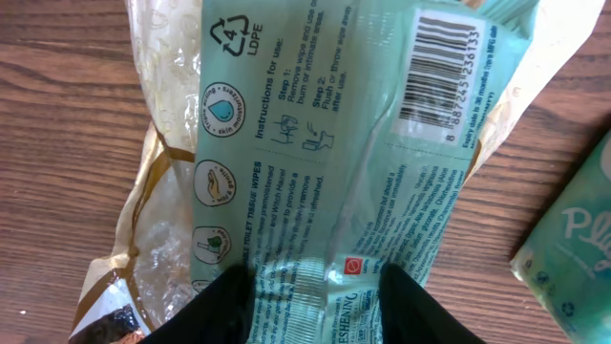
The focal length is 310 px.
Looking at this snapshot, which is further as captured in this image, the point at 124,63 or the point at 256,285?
the point at 124,63

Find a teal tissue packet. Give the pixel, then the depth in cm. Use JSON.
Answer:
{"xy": [573, 258], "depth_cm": 10.5}

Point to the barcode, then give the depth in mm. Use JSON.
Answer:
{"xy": [444, 76], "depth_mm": 75}

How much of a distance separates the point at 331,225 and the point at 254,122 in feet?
0.111

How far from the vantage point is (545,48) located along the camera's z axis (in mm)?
101

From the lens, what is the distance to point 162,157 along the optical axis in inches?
4.45

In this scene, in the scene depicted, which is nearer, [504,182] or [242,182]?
[242,182]

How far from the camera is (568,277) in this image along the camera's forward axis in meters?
0.105

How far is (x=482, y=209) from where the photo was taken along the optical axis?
127mm

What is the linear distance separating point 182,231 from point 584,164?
15.0 cm

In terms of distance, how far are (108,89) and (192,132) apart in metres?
0.052

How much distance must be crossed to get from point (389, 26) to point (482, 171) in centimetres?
7.8

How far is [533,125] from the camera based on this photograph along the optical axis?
11.4cm

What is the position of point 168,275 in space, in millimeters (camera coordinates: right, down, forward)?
(-53, 39, 118)

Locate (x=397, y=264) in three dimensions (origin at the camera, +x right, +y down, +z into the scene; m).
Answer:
(0.027, 0.027, 0.091)

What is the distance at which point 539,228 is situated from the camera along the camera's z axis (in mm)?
123

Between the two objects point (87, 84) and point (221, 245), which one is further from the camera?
point (87, 84)

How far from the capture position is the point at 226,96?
7.7 cm

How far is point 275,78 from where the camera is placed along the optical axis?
75 mm
